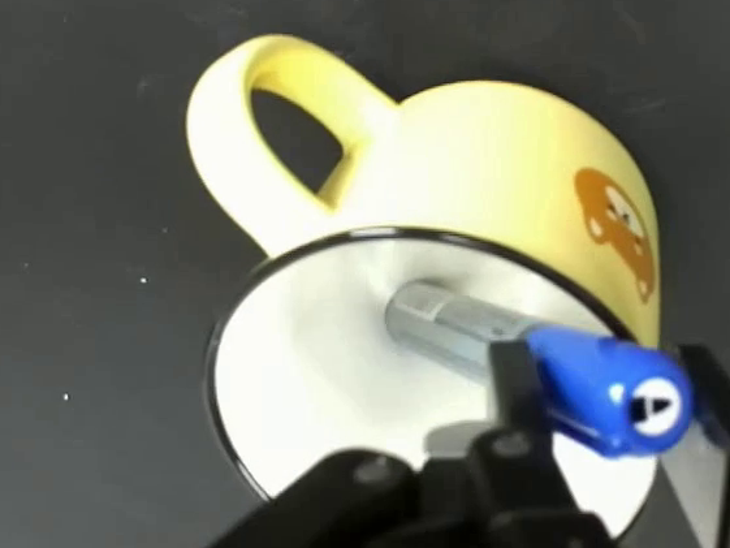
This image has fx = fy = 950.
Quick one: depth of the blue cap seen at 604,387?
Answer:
I'd say 144 millimetres.
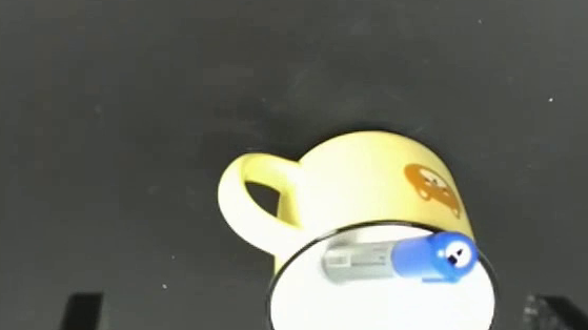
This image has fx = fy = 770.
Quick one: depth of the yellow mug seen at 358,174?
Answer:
I'd say 359 millimetres.
